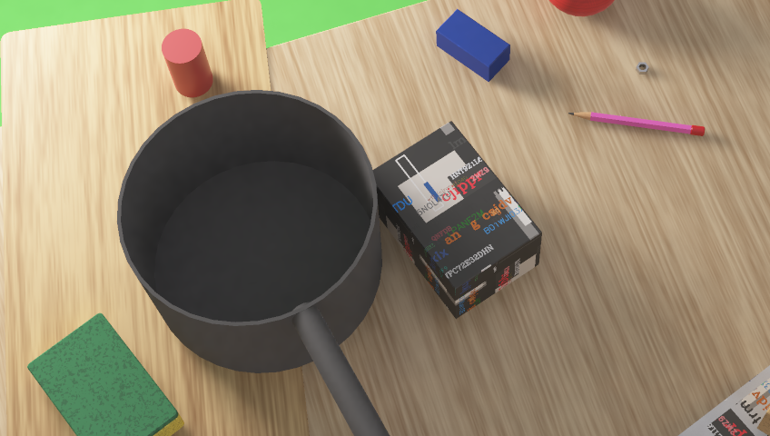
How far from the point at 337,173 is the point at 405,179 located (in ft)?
0.260

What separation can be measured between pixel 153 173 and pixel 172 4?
1.268 m

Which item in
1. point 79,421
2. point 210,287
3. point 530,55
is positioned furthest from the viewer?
point 530,55

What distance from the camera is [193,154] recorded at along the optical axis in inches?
46.30

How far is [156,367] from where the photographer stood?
3.784 ft

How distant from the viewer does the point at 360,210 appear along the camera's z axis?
1199 mm

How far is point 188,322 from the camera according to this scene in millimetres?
1062

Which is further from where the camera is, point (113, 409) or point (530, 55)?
point (530, 55)

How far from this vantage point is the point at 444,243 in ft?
3.661

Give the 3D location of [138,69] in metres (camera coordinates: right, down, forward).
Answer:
(-0.222, -0.133, 1.276)

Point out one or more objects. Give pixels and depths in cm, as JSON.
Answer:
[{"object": "pencil", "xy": [642, 123], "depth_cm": 121.6}, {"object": "box", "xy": [456, 219], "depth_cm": 112.4}]

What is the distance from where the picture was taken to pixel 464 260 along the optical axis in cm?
110.9

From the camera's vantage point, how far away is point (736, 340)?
1137 millimetres

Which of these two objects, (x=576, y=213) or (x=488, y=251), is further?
(x=576, y=213)

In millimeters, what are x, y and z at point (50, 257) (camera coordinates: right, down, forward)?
(-283, 33, 1201)

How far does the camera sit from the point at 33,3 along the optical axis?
2.375 meters

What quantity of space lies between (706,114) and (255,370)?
44.4 centimetres

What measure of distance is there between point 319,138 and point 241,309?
6.07 inches
